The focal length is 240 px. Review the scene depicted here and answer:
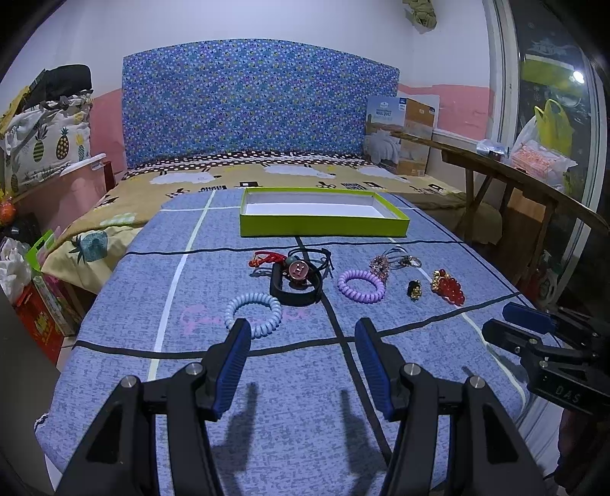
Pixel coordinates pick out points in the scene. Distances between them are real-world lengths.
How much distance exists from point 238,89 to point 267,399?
5.142ft

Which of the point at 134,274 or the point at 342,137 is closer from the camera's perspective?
the point at 134,274

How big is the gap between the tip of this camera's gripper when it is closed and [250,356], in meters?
0.067

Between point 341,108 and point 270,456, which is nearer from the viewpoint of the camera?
point 270,456

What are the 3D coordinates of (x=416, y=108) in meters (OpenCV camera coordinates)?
(0.703, -0.947, 1.086)

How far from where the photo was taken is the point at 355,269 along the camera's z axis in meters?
0.285

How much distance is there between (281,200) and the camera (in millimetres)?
462

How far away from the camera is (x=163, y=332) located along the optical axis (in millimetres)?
173

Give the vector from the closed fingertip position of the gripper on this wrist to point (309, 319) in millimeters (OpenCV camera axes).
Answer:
(7, 17, 78)

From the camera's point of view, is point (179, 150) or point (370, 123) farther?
point (370, 123)

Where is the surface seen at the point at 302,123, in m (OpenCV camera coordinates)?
(0.005, -0.927, 1.373)

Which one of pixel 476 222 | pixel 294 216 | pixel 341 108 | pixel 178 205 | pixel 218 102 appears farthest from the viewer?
pixel 341 108

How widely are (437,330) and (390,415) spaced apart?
17.6 centimetres

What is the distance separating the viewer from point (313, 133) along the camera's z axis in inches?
56.42

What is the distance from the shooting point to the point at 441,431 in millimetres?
112

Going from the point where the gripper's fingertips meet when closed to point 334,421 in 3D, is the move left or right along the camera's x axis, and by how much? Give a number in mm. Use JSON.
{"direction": "right", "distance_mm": 21}

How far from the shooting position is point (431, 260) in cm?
32.0

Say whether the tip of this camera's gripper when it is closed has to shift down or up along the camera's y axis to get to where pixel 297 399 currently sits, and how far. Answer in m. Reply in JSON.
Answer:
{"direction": "down", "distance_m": 0.058}

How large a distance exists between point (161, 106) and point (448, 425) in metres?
1.715

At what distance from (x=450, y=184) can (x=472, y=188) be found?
2.065ft

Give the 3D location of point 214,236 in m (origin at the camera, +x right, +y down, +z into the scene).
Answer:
(-0.131, -0.039, 0.331)

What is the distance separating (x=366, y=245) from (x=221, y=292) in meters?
0.215

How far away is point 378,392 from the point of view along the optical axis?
0.075 m

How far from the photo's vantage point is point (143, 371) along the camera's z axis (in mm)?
138

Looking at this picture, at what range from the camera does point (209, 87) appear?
106.0 cm

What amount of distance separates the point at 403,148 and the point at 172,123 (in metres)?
1.454

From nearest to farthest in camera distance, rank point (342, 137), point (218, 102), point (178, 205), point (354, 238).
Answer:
1. point (354, 238)
2. point (178, 205)
3. point (218, 102)
4. point (342, 137)
